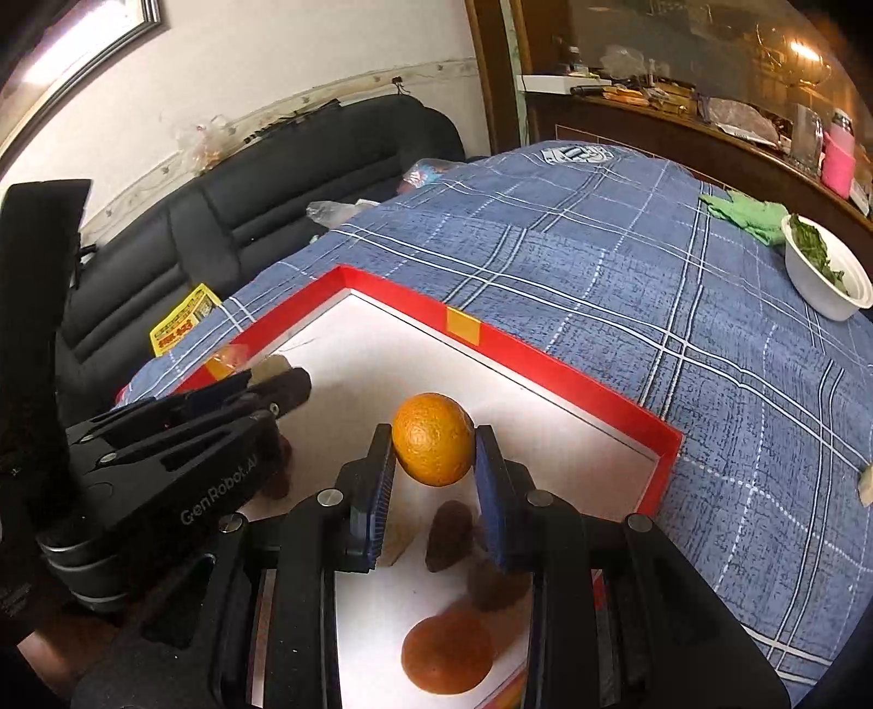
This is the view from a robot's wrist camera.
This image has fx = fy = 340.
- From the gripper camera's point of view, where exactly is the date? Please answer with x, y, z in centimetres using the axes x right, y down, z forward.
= (0.8, 7.8, 13.3)
